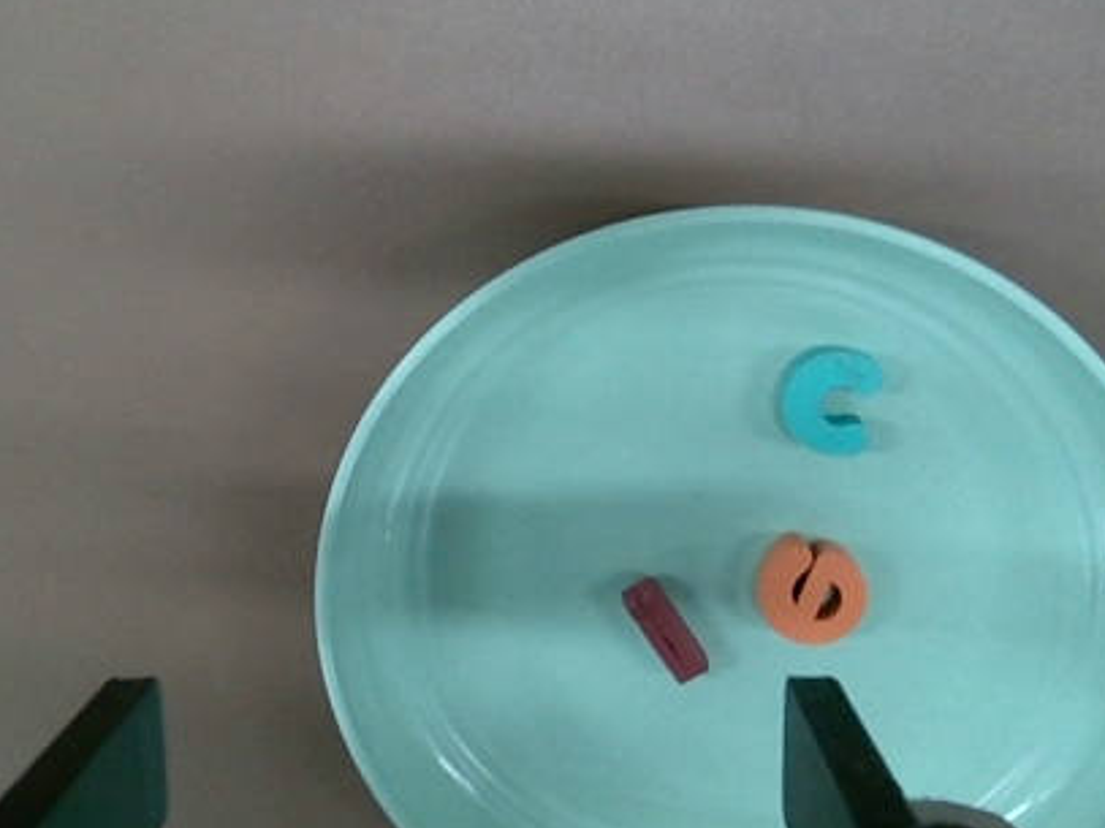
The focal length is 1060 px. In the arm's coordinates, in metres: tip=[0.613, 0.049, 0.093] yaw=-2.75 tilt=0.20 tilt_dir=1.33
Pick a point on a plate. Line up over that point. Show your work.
Plate: pixel (481, 454)
Going straight down, the gripper lands at: (546, 463)
Offset right in the picture ≈ -0.015 m
Offset up in the picture ≈ 0.003 m
Picture right, in the arm's axes = (cos(yaw), sin(yaw)) = (cos(-2.75), sin(-2.75)) = (-0.924, -0.382)
Picture up, in the arm's axes = (-sin(yaw), cos(yaw)) = (0.382, -0.924)
Move = offset right * picture right + offset up * picture up = -0.015 * (-0.924, -0.382) + 0.003 * (0.382, -0.924) = (0.015, 0.003) m
New position = tip + move = (0.613, 0.049) + (0.015, 0.003) = (0.628, 0.052) m
Length of the move = sqrt(0.015^2 + 0.003^2) = 0.015 m
Lined up already (within 0.02 m)? 0.015 < 0.02, so yes
